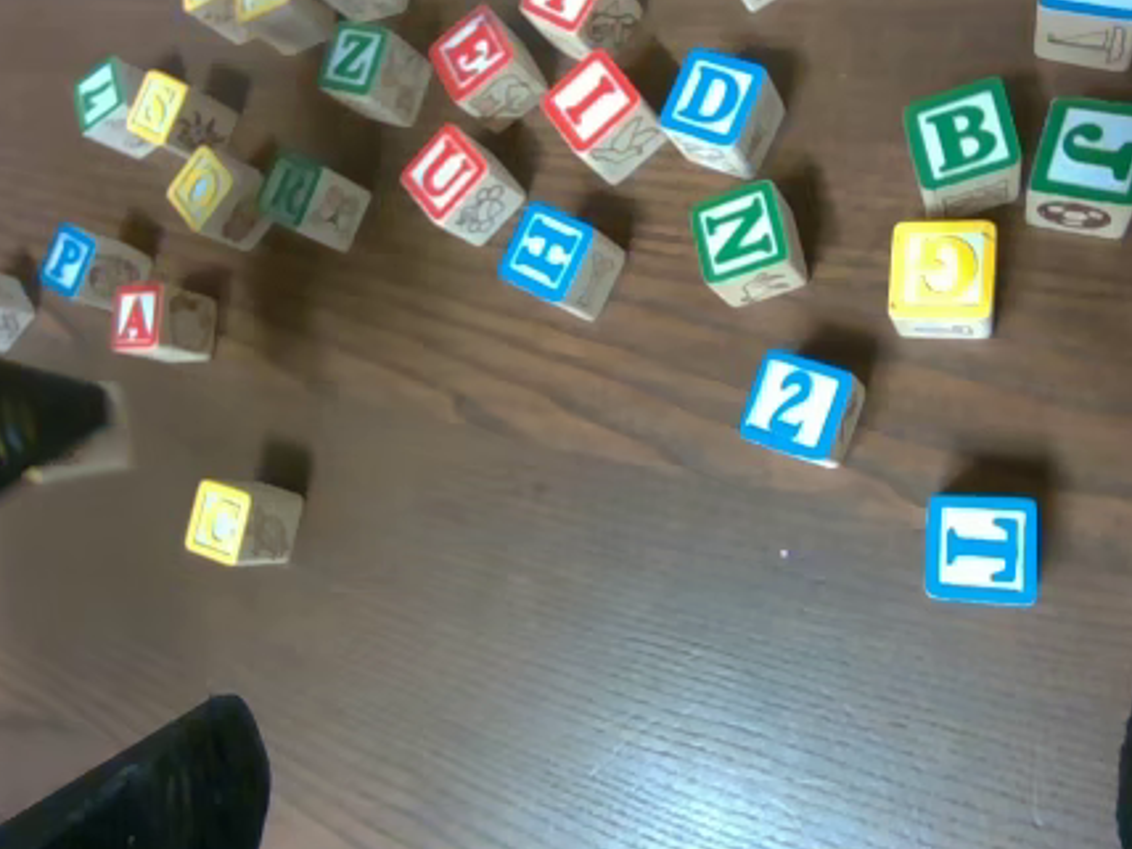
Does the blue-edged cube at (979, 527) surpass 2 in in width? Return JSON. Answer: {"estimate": false}
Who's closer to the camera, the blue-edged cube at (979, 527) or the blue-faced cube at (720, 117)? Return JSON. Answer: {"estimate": "blue-edged cube"}
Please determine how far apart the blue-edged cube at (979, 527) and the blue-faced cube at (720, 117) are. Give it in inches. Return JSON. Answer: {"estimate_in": 6.2}
